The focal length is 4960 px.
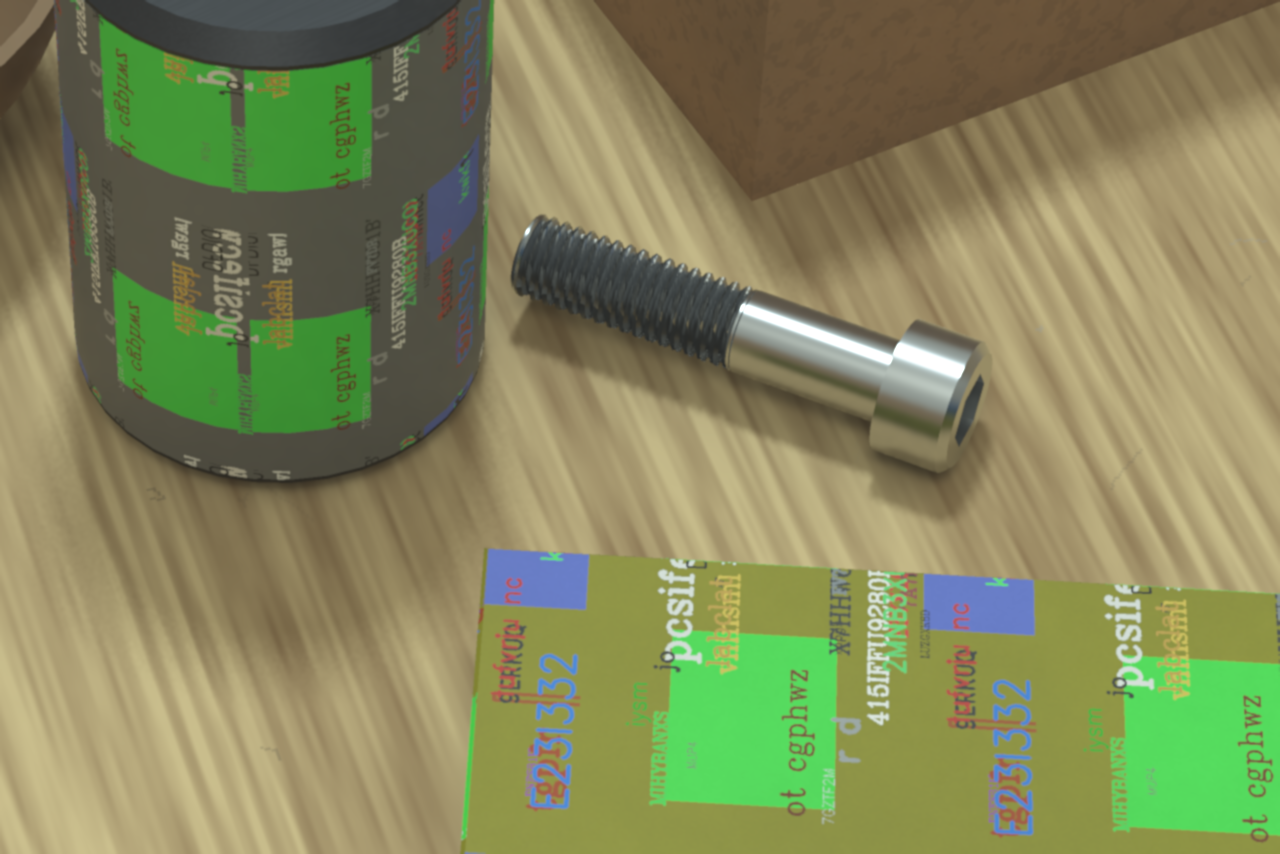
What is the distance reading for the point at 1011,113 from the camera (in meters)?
0.950

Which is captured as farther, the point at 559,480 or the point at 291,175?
the point at 559,480

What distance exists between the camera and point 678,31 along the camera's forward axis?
3.064 feet

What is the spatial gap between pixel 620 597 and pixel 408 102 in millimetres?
90

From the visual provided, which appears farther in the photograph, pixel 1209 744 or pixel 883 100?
pixel 883 100

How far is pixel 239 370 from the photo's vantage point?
853 millimetres

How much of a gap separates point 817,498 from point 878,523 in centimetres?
1.2

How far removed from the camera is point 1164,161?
3.093ft

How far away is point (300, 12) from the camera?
2.628ft

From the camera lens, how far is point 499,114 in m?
0.944

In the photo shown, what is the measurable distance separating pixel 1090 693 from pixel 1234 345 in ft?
0.374

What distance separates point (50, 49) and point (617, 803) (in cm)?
22.8

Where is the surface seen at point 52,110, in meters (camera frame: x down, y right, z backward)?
(-0.060, -0.111, -0.939)

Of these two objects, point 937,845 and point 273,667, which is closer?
point 937,845

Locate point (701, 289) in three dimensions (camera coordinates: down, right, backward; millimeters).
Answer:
(-25, 11, -888)

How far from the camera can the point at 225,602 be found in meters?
0.861

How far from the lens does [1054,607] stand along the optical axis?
833mm
